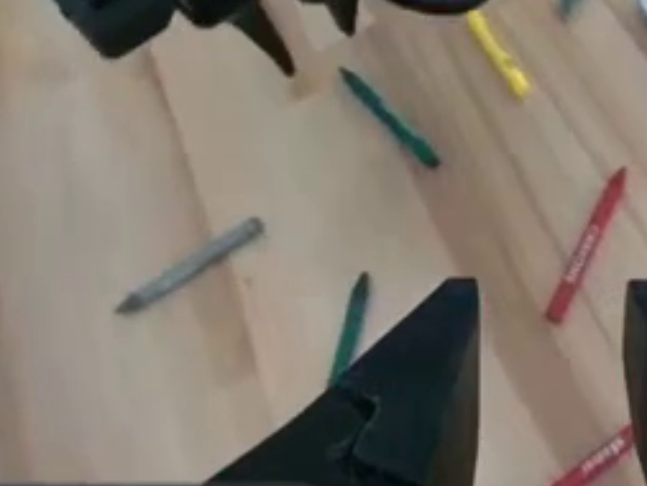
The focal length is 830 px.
Relative to the camera, point x=635, y=259 sits at a depth of 39 cm.
Measured from the camera, point x=254, y=211 is 47 cm away.
As the crow flies, point x=635, y=259 to point x=620, y=11 is 15 cm.
The image puts point x=620, y=11 at a depth of 44 cm.
Point x=254, y=34 and point x=200, y=52 are 15 cm apart.
In terms of distance to the camera, between point x=170, y=379 and point x=254, y=34 the larger belongs to point x=170, y=379.
Judging by eye, point x=200, y=52 is 53 cm from the camera.
Measured from the camera, point x=558, y=144 is 42 cm away.
